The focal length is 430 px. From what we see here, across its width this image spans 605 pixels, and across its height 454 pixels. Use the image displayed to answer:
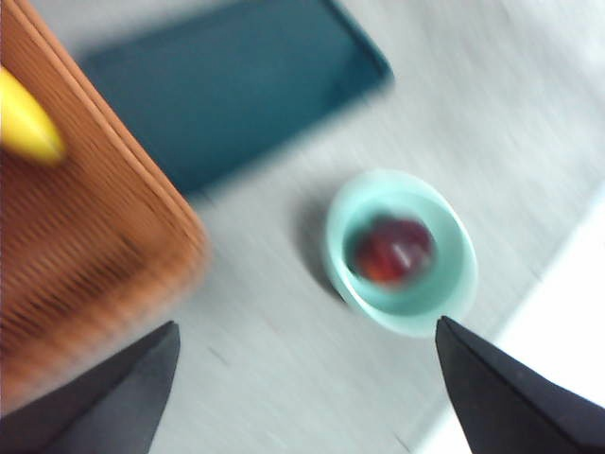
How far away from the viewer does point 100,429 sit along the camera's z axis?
0.08m

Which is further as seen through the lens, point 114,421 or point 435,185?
point 435,185

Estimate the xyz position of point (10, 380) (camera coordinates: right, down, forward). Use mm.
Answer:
(-149, 76, 214)

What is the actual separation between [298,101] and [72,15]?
20.0 cm

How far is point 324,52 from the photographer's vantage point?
0.43 m

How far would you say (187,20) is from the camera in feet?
1.28

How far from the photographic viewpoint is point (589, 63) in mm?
586

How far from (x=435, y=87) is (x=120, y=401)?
1.517ft

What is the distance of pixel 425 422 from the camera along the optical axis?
1.143 feet

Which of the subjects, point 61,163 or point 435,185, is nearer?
point 61,163

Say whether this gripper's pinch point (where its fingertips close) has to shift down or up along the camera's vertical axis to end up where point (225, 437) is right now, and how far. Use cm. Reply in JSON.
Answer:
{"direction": "down", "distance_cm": 11.4}

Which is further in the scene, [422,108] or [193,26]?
[422,108]

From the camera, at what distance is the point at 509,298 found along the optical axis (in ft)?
1.36

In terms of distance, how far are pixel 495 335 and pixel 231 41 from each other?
36.5cm

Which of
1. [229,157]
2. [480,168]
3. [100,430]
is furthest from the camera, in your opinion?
[480,168]

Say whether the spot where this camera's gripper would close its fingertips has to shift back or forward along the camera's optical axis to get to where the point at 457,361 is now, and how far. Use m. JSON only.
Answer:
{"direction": "back", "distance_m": 0.018}

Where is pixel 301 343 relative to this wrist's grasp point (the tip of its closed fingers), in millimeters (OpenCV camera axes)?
(-8, 61, 210)

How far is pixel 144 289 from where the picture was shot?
25.1 centimetres

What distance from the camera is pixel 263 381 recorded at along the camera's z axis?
1.033 ft

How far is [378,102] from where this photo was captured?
17.24 inches

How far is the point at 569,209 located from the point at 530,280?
0.11 m

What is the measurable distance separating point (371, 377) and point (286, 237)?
13.2 centimetres

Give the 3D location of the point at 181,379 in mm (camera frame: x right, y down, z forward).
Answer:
(-89, 105, 297)

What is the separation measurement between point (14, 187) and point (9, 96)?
60 millimetres

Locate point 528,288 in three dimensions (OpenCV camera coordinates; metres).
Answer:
(0.217, 0.060, 0.427)

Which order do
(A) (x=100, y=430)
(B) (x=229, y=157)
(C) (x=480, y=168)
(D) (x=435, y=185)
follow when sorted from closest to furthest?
(A) (x=100, y=430), (B) (x=229, y=157), (D) (x=435, y=185), (C) (x=480, y=168)

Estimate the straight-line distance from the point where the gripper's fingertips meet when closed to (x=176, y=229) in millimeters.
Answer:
170
